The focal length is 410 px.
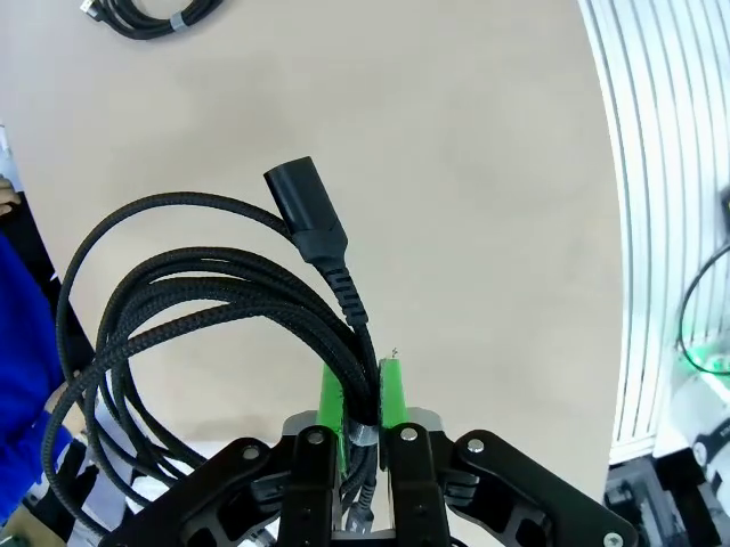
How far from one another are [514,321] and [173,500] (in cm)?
32.6

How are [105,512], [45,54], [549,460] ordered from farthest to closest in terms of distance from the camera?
1. [105,512]
2. [549,460]
3. [45,54]

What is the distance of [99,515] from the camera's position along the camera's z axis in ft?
8.167

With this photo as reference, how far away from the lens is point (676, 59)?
34.0 centimetres

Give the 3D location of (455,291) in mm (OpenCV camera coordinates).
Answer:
(79, 9, 348)

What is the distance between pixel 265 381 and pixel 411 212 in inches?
9.25

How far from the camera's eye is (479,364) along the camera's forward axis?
37.6cm

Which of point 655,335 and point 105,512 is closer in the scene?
point 655,335

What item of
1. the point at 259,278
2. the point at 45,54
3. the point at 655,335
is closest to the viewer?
the point at 259,278

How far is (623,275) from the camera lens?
0.319m

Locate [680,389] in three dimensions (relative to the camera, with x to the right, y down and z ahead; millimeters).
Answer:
(504, 172, 505)

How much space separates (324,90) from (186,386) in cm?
35.7

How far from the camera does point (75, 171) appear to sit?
349mm

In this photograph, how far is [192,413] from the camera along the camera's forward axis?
0.463m

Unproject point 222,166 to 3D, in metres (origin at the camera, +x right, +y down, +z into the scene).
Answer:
(-0.120, -0.097, 0.330)

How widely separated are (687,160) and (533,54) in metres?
0.310

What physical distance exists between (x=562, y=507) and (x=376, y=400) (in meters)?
0.075

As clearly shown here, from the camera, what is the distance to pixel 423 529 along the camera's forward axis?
0.074m

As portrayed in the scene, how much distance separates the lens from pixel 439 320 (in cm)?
36.2

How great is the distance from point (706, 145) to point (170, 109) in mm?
611

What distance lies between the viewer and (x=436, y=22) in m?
0.261

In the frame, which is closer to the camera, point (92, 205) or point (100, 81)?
point (100, 81)

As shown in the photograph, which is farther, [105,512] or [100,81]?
[105,512]
